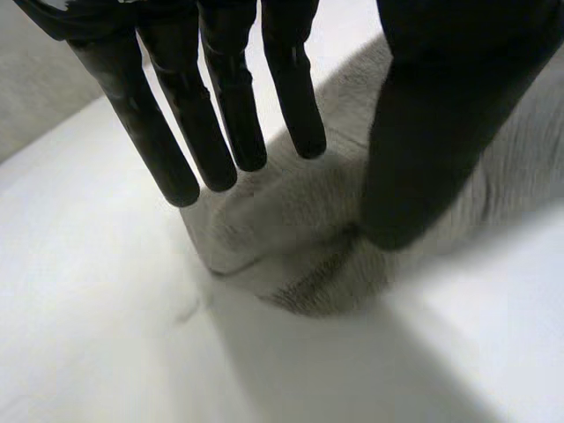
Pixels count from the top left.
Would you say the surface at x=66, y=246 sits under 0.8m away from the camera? Yes.
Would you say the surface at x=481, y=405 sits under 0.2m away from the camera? Yes.
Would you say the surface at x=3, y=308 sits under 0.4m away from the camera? Yes.
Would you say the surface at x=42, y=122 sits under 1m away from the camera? Yes.
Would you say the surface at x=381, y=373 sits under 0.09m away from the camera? No.
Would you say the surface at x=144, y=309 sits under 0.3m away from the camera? Yes.
